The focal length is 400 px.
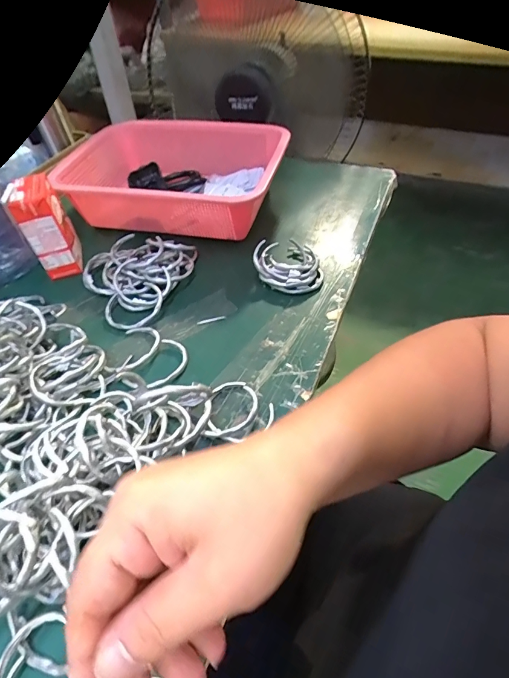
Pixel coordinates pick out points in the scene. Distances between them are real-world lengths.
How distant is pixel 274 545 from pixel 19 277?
0.50m

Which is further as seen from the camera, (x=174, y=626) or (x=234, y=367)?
(x=234, y=367)

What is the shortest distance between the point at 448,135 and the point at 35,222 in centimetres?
157.6

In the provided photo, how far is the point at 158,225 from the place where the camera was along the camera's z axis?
21.09 inches

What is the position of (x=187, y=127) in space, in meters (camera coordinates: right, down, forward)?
(-0.102, -0.325, 0.614)

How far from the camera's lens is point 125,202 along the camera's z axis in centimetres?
51.3

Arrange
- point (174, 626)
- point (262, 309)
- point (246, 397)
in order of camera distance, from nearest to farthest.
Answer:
point (174, 626), point (246, 397), point (262, 309)

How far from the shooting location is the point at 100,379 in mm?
388

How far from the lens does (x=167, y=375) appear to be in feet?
1.29

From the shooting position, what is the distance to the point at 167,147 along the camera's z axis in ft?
2.10

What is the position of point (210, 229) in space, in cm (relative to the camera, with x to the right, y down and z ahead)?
(-5.8, -14.3, 52.5)

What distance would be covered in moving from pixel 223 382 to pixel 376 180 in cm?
42.3

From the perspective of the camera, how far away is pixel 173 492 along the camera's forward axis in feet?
0.48

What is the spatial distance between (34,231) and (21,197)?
3.9 centimetres

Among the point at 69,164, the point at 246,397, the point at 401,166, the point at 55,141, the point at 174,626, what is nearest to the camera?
the point at 174,626

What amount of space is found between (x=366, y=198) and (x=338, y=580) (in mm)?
489

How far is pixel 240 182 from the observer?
57.7cm

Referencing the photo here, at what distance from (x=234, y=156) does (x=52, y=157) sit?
0.30 m

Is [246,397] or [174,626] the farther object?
[246,397]

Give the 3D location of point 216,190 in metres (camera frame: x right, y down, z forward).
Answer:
(-0.054, -0.209, 0.564)

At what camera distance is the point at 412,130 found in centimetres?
152.1

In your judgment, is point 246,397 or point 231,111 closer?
point 246,397

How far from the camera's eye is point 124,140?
0.62 metres
